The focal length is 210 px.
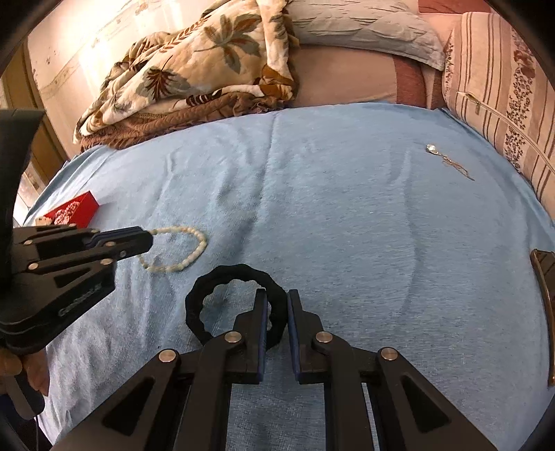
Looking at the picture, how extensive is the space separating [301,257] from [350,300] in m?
0.050

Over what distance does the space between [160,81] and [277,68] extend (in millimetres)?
261

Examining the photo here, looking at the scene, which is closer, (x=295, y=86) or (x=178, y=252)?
(x=178, y=252)

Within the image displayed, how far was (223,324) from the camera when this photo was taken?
134 millimetres

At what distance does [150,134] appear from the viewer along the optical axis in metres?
0.445

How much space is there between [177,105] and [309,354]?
53.6 centimetres

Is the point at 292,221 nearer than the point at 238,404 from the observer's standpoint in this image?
No

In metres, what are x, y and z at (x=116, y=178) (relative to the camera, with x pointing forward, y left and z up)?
(0.330, 0.317, 0.124)

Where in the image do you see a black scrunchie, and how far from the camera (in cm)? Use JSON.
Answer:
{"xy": [211, 277], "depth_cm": 12.0}

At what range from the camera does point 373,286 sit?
13.3 centimetres

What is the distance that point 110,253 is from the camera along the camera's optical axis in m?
0.109

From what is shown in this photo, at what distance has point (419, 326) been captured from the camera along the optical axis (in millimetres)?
106

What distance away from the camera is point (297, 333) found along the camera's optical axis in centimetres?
8.3

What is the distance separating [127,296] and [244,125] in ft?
1.119

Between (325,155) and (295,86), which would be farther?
(295,86)

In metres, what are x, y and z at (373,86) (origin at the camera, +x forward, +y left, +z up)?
(0.362, -0.233, 0.358)

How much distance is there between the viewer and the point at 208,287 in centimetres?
12.0

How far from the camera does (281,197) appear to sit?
0.679 feet
